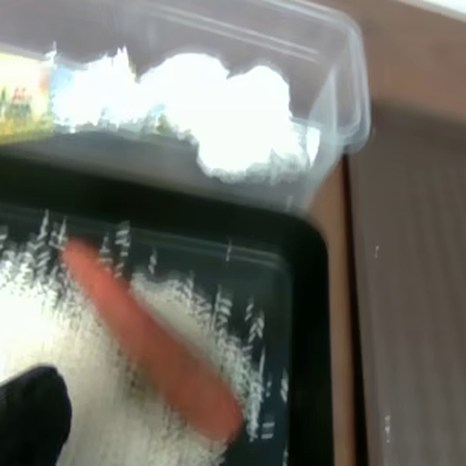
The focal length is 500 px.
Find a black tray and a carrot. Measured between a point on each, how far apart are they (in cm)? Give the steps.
Black tray: at (252, 249), depth ≈ 32.0 cm
Carrot: at (194, 390), depth ≈ 23.2 cm
Offset across the image ≈ 6.3 cm
Depth offset = 32.0 - 23.2 = 8.8 cm
Total distance = √(offset across the image² + depth offset²) = √(6.3² + 8.8²) = 10.8 cm
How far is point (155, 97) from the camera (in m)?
0.307
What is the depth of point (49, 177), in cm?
27.9
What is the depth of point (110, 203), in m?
0.293
